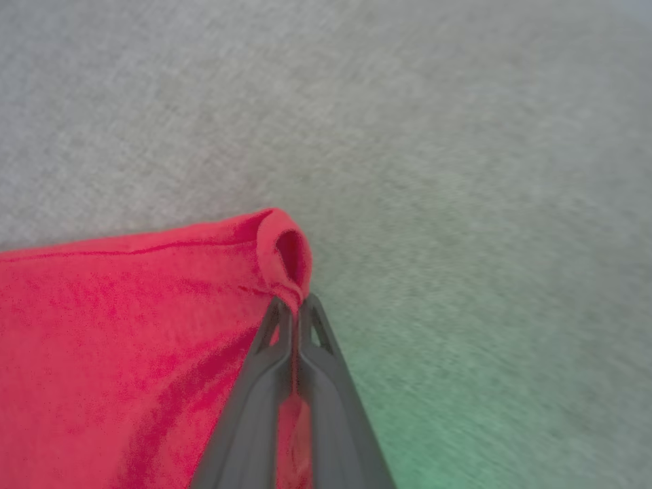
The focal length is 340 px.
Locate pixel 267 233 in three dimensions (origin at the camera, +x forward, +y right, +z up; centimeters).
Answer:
(9.4, -1.7, 0.3)

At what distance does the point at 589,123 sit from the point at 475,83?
1.62 inches

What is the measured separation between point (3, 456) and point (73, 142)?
103 mm

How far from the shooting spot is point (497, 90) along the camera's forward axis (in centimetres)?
12.0

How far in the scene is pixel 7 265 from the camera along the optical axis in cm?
9.3

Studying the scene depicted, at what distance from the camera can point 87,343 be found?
0.09 metres

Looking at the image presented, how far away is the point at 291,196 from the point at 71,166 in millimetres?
78

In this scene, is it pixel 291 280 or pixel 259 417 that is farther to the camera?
pixel 291 280

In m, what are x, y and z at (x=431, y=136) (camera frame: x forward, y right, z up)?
(0.115, 0.035, 0.036)

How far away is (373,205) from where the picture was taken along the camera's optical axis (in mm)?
109

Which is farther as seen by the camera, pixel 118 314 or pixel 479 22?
pixel 479 22

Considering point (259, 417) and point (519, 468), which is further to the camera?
point (519, 468)

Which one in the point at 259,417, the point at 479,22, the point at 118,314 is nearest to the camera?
the point at 259,417

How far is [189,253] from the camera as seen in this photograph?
98 millimetres

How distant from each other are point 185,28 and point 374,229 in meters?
0.10

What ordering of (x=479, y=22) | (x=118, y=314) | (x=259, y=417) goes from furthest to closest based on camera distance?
(x=479, y=22) → (x=118, y=314) → (x=259, y=417)

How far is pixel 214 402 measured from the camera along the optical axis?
9.5 cm

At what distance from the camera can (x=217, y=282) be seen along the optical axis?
0.10 m

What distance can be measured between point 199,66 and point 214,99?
14mm

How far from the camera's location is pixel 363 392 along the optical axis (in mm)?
102

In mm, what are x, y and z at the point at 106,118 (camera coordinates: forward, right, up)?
(109, -77, 44)

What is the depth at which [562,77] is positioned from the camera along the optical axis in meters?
0.12

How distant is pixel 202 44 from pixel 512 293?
132 mm
